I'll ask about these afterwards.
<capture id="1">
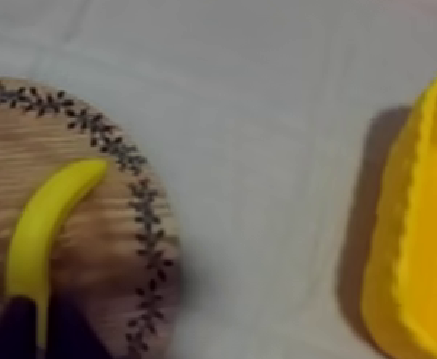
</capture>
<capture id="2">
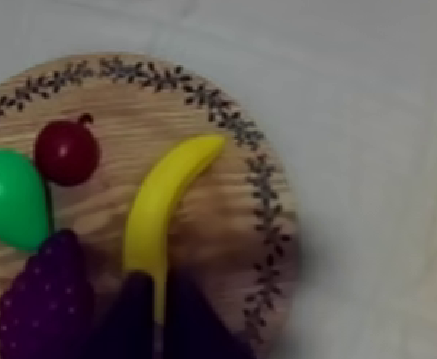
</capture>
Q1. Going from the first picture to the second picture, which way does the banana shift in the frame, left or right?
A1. right

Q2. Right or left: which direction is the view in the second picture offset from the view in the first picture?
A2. left

